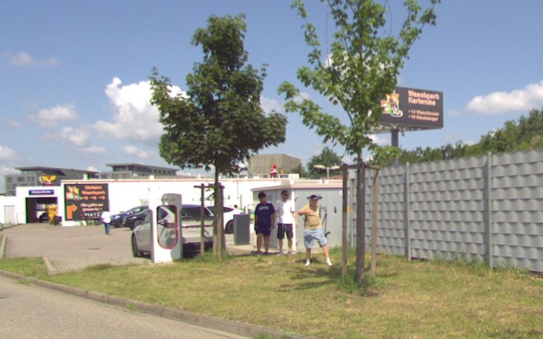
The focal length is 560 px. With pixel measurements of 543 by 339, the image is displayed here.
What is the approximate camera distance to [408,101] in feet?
60.3

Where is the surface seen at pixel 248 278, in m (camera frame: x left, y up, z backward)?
(0.45, -2.10, -11.30)

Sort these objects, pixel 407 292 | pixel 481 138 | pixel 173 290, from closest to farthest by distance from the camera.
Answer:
1. pixel 407 292
2. pixel 173 290
3. pixel 481 138

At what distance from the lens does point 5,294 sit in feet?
40.2

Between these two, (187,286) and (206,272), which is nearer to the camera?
(187,286)

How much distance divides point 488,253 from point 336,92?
403cm

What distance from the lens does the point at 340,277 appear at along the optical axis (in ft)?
35.0

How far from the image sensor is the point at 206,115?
13185 mm

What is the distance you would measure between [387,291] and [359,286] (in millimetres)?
448

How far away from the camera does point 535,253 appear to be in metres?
8.76

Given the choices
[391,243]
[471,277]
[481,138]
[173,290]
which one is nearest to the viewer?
[471,277]

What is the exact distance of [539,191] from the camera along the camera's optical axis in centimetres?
877

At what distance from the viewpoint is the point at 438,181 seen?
11.1 meters

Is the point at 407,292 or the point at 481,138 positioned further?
the point at 481,138

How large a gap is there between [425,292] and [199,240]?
6647 mm

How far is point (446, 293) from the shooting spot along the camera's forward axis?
7935mm

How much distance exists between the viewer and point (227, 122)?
12.7m

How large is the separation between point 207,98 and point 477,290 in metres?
7.31

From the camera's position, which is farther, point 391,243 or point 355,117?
point 391,243

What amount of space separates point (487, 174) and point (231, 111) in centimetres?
580

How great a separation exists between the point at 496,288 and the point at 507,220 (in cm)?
181

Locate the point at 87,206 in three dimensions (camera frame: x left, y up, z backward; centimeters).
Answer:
(1793, -371, -5990)

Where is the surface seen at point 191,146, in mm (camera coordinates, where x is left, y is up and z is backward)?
(1699, 479, -12901)
